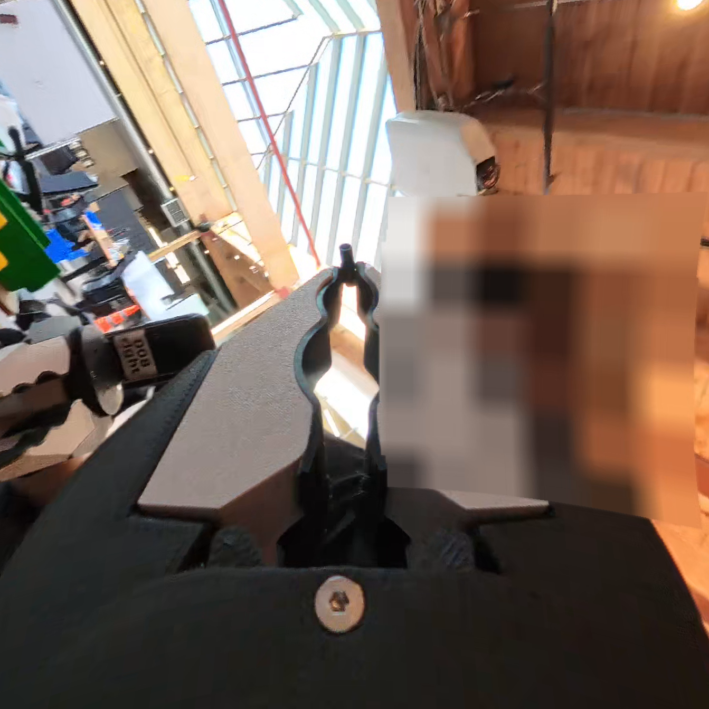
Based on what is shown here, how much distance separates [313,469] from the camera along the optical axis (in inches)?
2.97

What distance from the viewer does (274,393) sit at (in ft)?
0.282

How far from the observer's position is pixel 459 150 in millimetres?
2139

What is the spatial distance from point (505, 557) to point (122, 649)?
0.157 feet

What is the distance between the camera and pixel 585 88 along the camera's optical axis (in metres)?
2.285

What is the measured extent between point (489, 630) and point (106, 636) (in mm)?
43

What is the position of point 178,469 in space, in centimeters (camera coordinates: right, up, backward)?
(-2.9, -1.8, -7.3)

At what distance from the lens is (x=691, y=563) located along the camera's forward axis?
4110 mm

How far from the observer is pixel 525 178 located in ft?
9.537

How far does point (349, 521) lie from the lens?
427 mm

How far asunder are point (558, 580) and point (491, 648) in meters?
0.015

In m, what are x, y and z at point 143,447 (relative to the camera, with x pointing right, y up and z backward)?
(-0.037, -0.015, -0.076)

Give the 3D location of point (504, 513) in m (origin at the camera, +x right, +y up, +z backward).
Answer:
(0.023, -0.023, -0.067)

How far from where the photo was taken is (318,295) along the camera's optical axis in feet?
0.373

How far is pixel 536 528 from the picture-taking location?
0.065 metres
